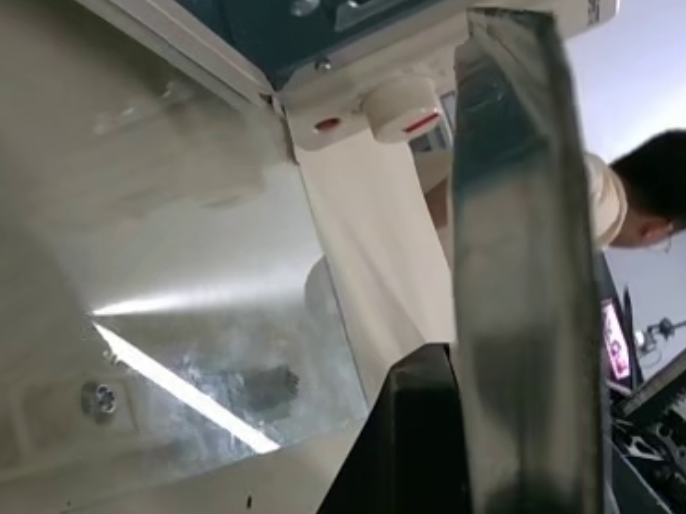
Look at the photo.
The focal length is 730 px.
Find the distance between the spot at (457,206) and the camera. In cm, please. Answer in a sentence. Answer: It's roughly 6.7 centimetres from the lens.
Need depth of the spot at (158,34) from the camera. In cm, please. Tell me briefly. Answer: About 23.0 centimetres.
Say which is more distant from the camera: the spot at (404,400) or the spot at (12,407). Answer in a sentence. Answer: The more distant is the spot at (12,407).
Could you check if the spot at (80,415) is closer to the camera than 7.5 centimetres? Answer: no
